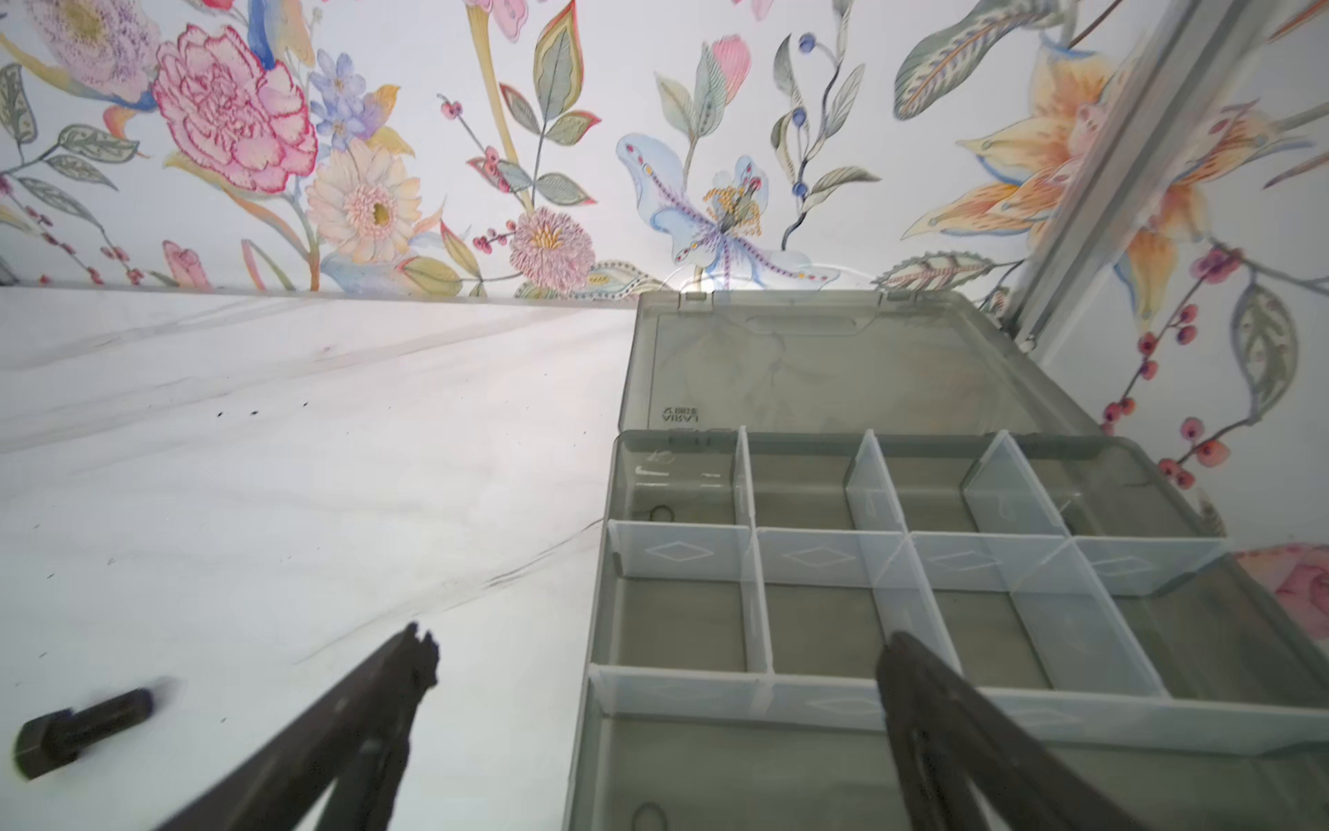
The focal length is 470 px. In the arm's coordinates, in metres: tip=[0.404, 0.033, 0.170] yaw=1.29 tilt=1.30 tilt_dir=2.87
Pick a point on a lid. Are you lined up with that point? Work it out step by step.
Lid: pixel (826, 361)
Going straight down, the gripper lands at: (657, 809)
Error right in the picture ≈ 0.146 m
Error up in the picture ≈ 0.265 m
Picture right, in the arm's axes = (cos(yaw), sin(yaw)) = (cos(1.29), sin(1.29)) = (0.277, 0.961)
Picture up, in the arm's axes = (-sin(yaw), cos(yaw)) = (-0.961, 0.277)
Move = error right · picture right + error up · picture up = 0.146 · (0.277, 0.961) + 0.265 · (-0.961, 0.277) = (-0.214, 0.214) m
New position = tip + move = (0.404, 0.033) + (-0.214, 0.214) = (0.190, 0.247) m
Distance to move = √((-0.214)² + 0.214²) = 0.303 m
Lined up (within 0.02 m)? 0.303 ≥ 0.02, so no
